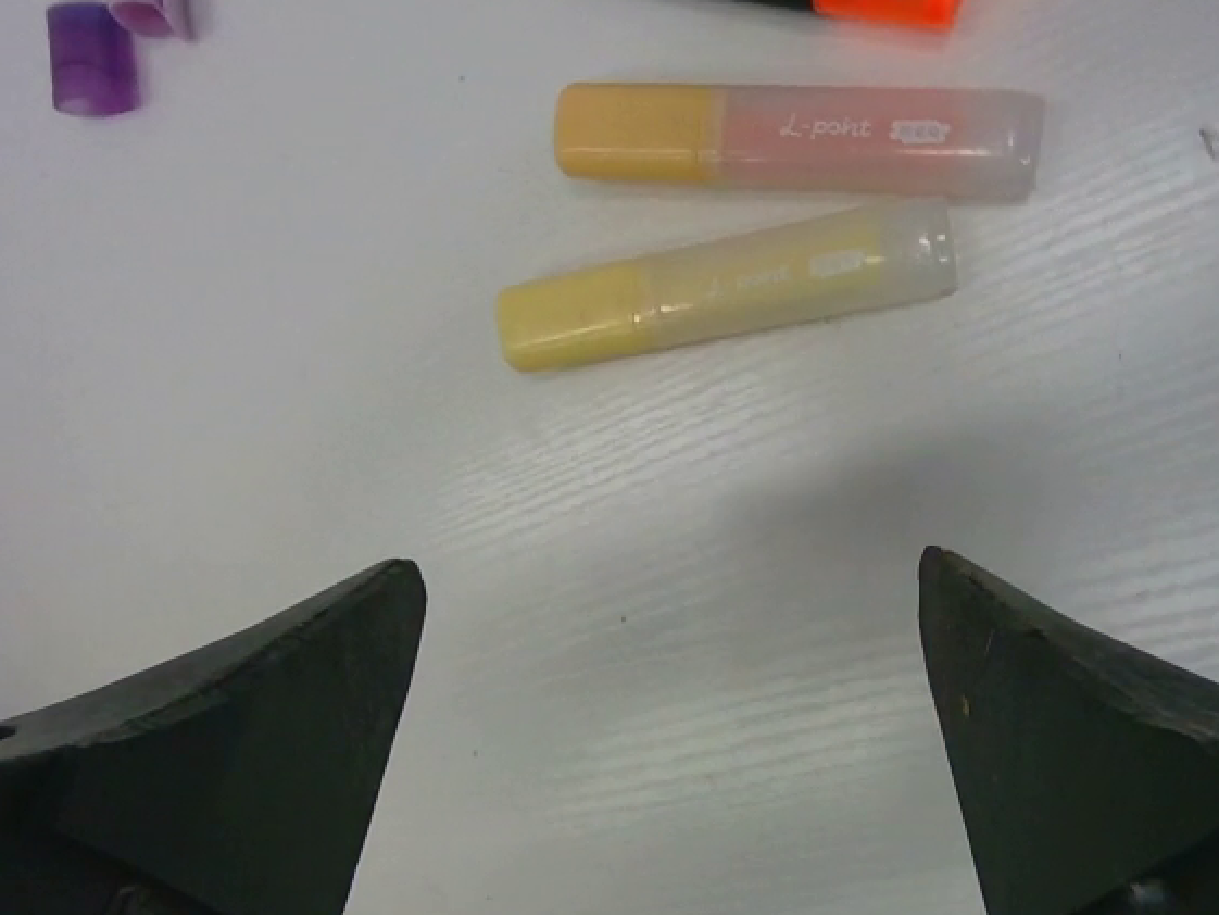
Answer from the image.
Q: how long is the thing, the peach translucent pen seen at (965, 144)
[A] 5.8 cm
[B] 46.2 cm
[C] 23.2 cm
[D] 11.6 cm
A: D
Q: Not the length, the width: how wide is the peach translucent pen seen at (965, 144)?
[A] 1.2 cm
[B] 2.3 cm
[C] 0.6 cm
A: B
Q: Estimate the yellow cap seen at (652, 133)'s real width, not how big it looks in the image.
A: 2.2 cm
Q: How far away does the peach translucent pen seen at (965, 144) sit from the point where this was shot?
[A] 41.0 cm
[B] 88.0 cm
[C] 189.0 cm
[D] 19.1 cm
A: D
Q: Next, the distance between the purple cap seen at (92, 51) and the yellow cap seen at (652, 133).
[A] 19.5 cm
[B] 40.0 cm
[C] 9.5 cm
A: A
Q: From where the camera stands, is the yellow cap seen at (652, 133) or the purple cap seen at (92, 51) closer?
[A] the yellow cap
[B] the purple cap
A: A
